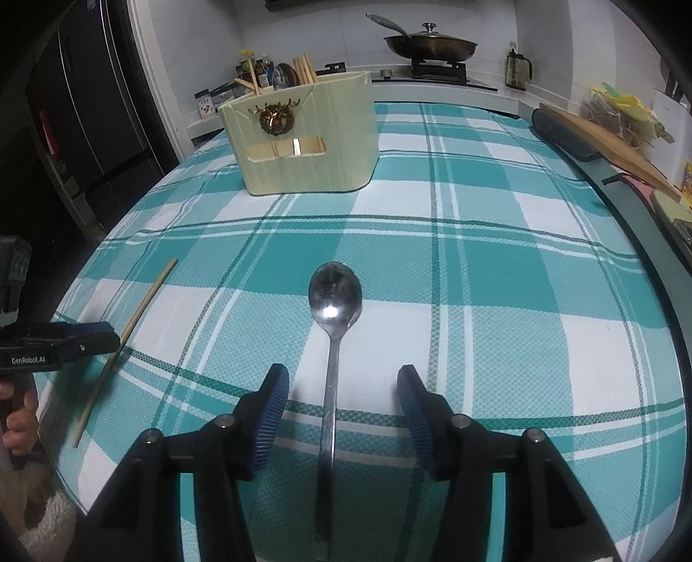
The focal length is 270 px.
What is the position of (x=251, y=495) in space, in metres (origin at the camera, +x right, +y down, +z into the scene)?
(-0.049, 0.107, 0.110)

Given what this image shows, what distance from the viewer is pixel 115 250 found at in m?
0.312

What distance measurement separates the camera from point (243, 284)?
0.208 metres

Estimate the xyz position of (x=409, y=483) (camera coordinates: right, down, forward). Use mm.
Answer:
(34, 92, 106)

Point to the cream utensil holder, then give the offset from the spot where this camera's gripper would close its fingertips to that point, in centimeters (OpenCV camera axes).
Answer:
[303, 147], offset (-4.0, -19.3, 11.1)

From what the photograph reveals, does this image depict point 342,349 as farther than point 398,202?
No

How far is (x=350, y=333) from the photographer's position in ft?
0.549

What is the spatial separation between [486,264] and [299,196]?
209 mm

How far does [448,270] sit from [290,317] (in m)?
0.119

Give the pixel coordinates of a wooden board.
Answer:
[606, 138]

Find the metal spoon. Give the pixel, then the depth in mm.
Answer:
(334, 329), 164 mm

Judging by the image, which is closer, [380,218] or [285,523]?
[285,523]

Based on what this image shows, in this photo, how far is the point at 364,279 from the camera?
0.193 meters

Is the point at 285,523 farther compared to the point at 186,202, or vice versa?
the point at 186,202

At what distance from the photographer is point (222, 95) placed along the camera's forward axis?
673mm

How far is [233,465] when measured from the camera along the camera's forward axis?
0.206ft

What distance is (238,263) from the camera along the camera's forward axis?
0.226 metres

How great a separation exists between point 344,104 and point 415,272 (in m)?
0.168

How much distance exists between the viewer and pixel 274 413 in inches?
3.84

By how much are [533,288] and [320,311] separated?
0.519 ft
